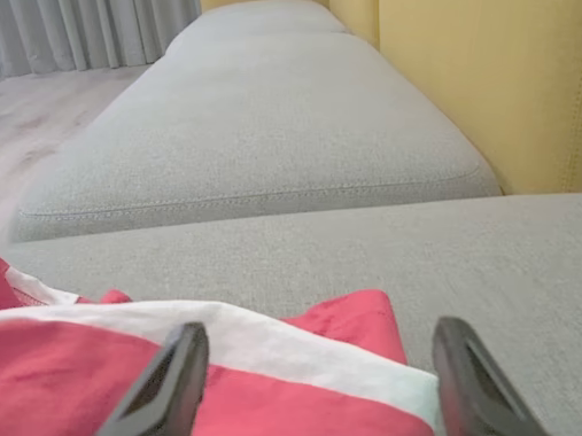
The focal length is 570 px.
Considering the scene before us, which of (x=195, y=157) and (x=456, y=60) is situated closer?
(x=195, y=157)

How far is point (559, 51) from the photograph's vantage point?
21.83 inches

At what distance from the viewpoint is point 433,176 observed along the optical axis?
61.3 centimetres

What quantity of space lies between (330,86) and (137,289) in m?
0.624

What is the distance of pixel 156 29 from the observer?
3566 mm

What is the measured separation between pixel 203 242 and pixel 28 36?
3646mm

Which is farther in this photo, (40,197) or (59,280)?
(40,197)

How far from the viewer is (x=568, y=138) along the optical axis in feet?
1.853

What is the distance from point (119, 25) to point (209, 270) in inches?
138.79

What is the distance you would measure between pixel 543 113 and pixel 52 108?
2516mm

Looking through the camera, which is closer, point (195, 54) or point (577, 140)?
point (577, 140)

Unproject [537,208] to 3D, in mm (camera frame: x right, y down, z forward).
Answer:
(190, -7, 432)

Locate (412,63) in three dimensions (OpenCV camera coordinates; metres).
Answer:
(0.236, -0.296, 1.135)

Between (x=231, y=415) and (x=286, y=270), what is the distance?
0.156 meters

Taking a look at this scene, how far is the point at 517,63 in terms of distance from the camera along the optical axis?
0.634m

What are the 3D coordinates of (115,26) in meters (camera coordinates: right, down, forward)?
(-1.040, -1.121, 3.563)

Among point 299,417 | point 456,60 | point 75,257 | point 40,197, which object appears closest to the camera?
point 299,417

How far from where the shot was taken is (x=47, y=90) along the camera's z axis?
3115 mm

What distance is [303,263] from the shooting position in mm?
350

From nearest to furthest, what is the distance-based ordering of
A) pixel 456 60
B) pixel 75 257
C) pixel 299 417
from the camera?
pixel 299 417, pixel 75 257, pixel 456 60

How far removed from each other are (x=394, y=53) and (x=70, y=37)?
278.5 centimetres

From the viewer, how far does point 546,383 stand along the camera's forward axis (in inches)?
9.28

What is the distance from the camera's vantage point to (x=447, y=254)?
1.158ft
